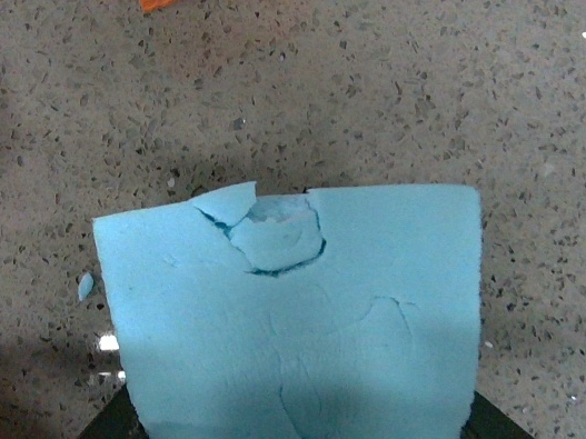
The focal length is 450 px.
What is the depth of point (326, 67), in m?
0.129
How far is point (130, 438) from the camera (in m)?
0.069
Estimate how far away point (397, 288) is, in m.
0.069
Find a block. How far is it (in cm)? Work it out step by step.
Position in the image: (297, 330)
Opposite edges: (121, 358), (477, 358)
Size in the image = 477 - 121 = 356 px
True size: about 5.6 cm
Depth = focal length * true size / size in the image = 450 * 5.6 / 356 = 7.1 cm
